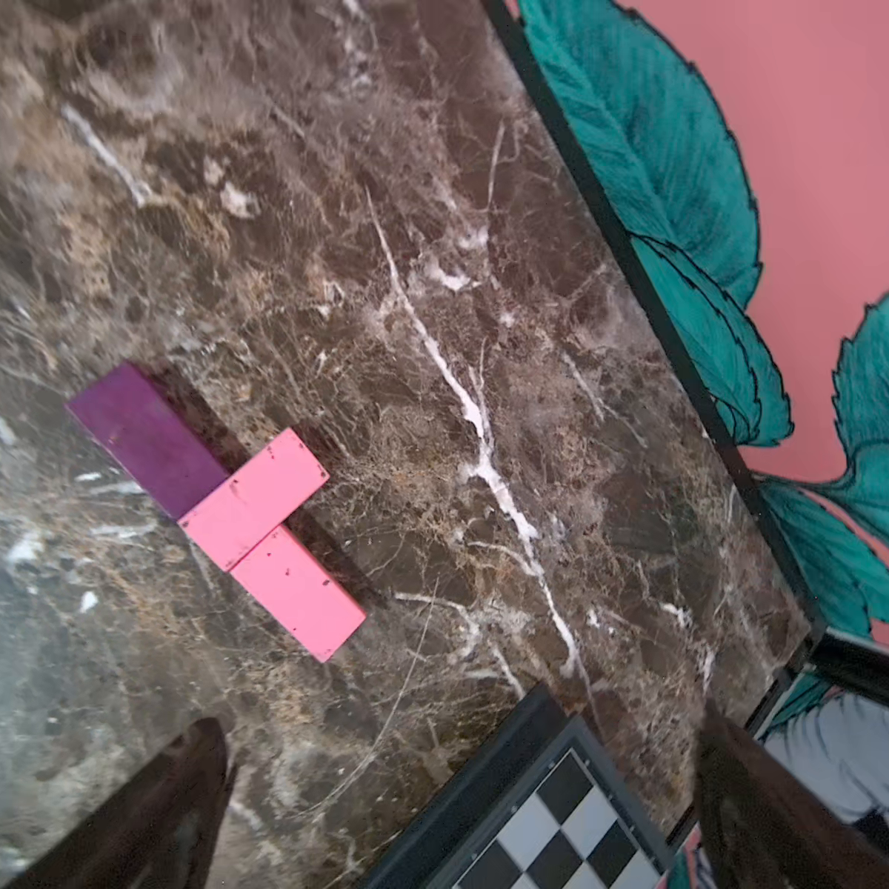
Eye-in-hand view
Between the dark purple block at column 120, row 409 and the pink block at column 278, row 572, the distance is 0.09 m.
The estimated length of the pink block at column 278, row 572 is 0.06 m.
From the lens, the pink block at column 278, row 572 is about 0.23 m away.
